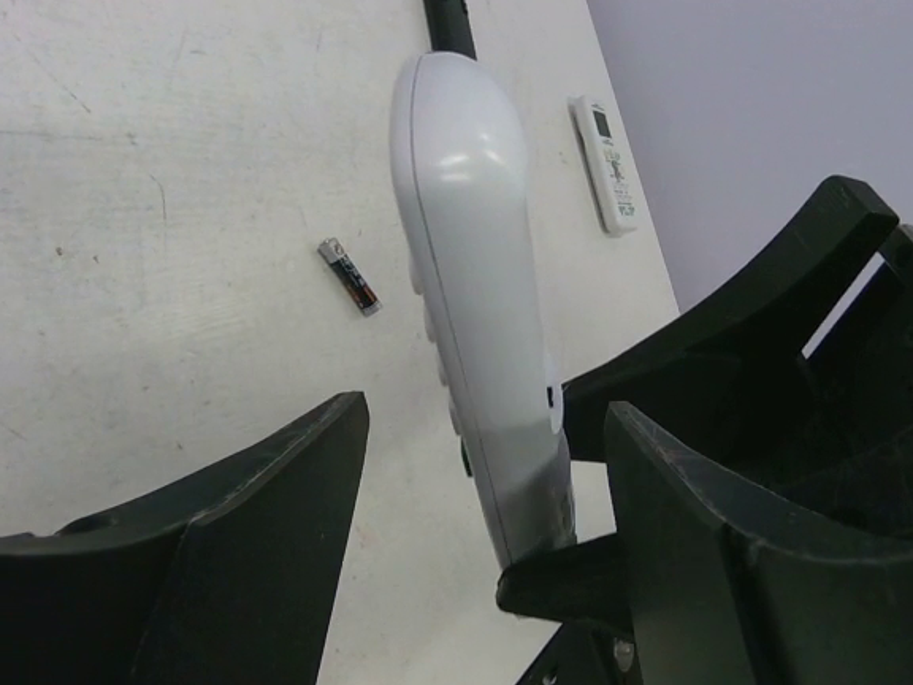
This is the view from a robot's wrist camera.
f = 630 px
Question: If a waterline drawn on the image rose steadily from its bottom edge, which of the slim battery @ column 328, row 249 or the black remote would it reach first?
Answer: the slim battery

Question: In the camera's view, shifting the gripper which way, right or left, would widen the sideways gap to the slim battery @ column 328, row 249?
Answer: right

